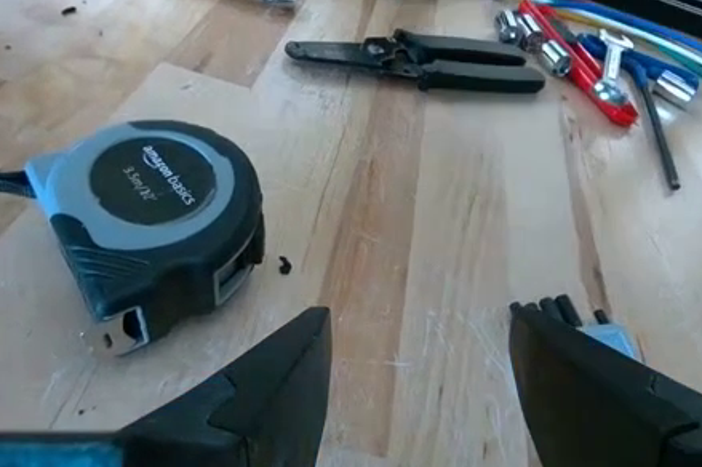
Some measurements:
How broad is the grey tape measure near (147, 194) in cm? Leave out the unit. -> 5.5
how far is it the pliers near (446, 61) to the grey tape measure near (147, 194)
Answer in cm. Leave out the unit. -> 20.9
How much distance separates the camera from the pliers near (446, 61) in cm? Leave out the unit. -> 30.2
